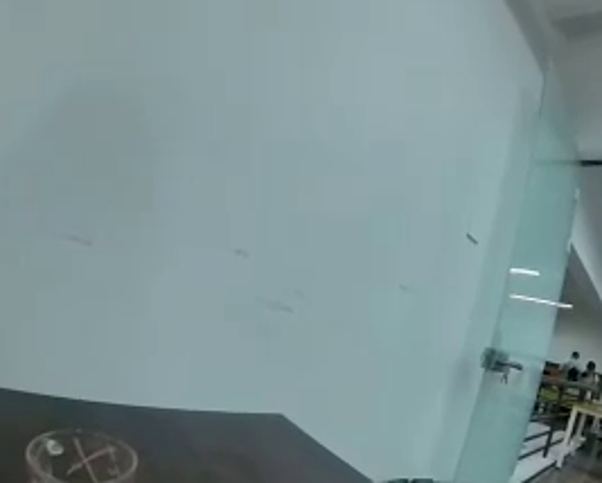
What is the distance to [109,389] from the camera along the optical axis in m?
0.576

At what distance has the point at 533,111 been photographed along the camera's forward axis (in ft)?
5.209

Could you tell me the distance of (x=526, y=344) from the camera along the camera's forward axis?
4.432 ft

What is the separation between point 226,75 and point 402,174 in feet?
1.818

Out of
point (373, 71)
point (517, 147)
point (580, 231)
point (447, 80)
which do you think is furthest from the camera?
point (580, 231)

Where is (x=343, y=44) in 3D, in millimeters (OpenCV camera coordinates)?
(85, -516, 873)

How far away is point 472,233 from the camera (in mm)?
1242

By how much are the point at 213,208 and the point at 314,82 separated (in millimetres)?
389

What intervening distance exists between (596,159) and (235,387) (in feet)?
8.457

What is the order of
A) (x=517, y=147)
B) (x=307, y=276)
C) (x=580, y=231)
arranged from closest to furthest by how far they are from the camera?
(x=307, y=276) → (x=517, y=147) → (x=580, y=231)

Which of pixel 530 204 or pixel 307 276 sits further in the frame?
pixel 530 204

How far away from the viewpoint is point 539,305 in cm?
144.4

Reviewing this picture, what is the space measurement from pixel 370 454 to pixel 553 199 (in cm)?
153.0

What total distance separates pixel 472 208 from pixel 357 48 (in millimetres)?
727

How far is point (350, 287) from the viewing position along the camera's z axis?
35.46 inches

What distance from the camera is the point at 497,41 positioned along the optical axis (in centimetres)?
134.4

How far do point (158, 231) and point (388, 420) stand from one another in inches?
34.19

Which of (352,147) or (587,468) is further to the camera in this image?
(587,468)

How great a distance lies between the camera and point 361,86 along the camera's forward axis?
909 mm

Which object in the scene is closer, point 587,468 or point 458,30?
point 458,30

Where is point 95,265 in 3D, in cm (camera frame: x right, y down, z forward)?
(-35.0, 2.7, 58.5)

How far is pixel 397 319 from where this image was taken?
1.008 meters

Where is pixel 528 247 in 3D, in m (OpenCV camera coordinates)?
(0.956, -0.014, 1.255)
